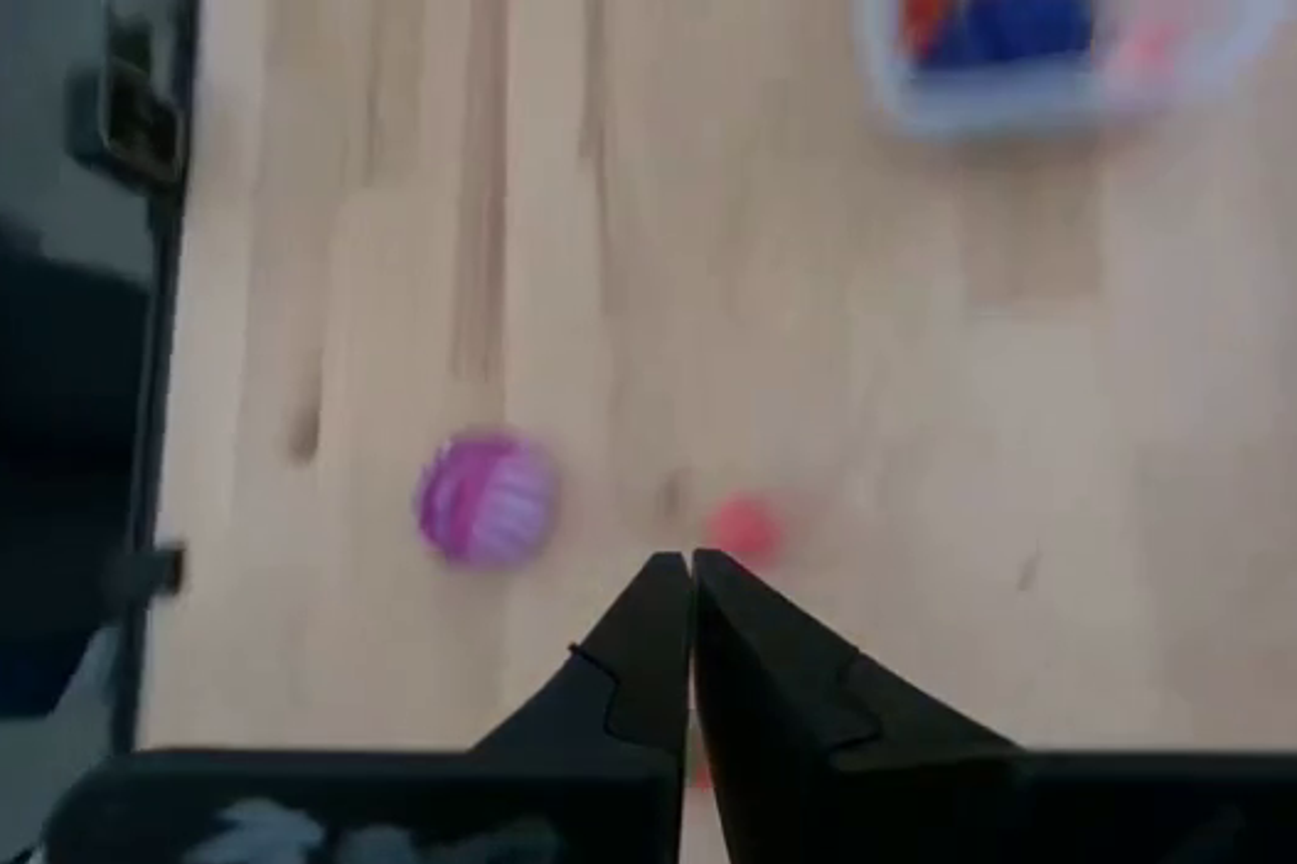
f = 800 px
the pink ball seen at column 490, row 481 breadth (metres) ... 0.05
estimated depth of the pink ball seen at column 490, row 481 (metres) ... 0.30
